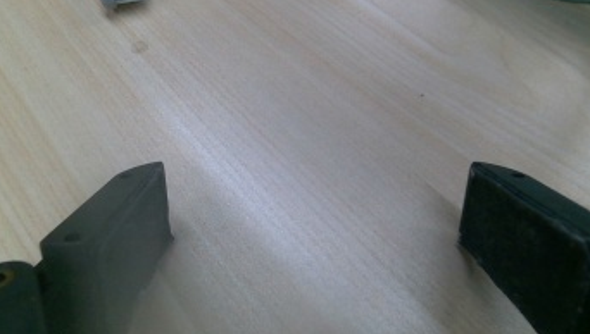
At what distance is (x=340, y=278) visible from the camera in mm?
99

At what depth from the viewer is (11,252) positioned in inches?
3.94

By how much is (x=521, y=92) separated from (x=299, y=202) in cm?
8.7

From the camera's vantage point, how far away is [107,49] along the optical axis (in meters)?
0.136

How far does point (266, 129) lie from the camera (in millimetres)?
120

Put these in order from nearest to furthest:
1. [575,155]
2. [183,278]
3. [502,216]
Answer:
[502,216], [183,278], [575,155]

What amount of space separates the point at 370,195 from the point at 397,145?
0.066ft

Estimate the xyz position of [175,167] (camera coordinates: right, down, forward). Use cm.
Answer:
(-3.7, 0.0, 11.3)

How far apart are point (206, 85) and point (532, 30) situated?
4.88 inches

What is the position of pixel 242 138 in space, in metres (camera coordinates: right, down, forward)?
(-0.017, -0.009, 0.119)

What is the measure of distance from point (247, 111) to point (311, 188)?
35 millimetres

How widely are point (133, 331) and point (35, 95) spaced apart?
0.089m

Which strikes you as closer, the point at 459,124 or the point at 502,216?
the point at 502,216

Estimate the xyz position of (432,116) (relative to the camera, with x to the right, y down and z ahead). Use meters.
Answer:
(0.045, -0.017, 0.124)

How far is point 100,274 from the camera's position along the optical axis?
0.200ft

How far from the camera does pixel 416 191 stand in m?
0.111

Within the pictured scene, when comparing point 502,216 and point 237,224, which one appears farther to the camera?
point 237,224

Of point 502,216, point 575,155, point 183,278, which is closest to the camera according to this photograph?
point 502,216

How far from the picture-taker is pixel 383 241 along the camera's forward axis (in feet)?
0.342

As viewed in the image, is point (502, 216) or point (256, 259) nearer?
point (502, 216)

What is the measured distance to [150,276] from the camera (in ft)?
0.319

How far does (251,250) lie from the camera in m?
0.102
